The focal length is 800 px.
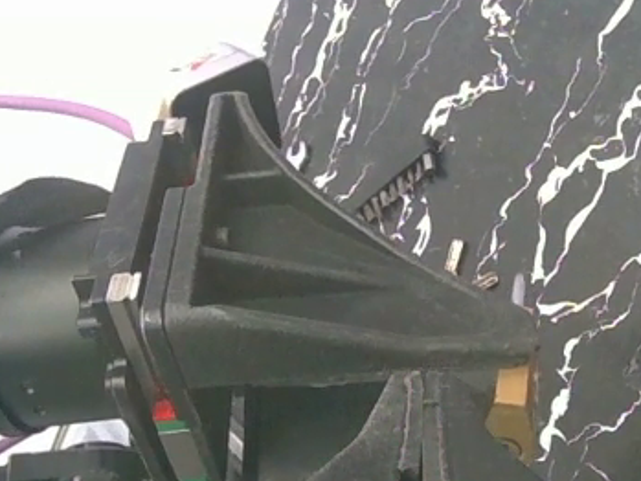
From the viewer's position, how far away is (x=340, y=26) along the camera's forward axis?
59.1 centimetres

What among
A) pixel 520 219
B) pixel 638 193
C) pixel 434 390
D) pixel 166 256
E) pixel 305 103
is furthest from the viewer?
pixel 305 103

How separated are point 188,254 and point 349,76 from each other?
398 mm

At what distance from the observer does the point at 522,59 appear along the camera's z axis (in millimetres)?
434

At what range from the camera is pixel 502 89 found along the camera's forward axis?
439 mm

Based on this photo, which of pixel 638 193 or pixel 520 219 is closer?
pixel 638 193

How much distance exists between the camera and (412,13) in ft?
1.730

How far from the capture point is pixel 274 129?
302mm

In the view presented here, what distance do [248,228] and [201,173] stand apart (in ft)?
0.061

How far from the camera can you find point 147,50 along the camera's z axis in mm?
693

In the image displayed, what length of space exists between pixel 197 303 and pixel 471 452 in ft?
0.290

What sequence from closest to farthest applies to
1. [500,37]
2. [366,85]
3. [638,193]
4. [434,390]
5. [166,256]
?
[434,390], [166,256], [638,193], [500,37], [366,85]

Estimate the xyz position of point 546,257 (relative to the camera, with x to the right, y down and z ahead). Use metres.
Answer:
(0.111, 0.008, 0.379)

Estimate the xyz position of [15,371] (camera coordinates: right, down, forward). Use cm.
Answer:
(-7.5, 3.3, 21.0)

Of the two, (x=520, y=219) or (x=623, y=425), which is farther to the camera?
(x=520, y=219)

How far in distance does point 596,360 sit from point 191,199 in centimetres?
21.6

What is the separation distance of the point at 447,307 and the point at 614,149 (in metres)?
0.220

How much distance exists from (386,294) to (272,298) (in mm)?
27

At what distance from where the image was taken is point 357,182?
1.695 feet

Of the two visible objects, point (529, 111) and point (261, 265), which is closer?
point (261, 265)

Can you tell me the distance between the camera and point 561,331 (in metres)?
0.357

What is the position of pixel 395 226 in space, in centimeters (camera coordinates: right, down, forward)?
(4.6, -0.8, 47.4)

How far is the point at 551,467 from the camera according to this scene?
0.339 metres
